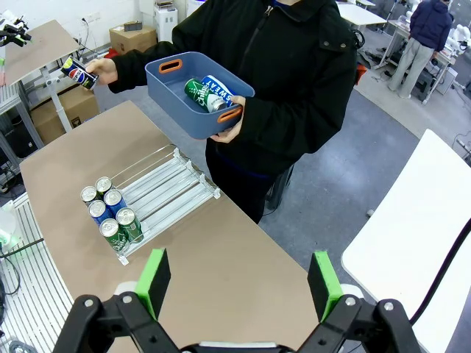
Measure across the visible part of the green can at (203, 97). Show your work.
True span ≈ 5.0 cm
Endpoints: (198, 104), (210, 90)
Apparent span = √((210 - 198)² + (104 - 90)²) = 18 px
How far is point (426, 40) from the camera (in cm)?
224.6
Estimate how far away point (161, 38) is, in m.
2.640
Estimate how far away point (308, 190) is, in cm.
200.9
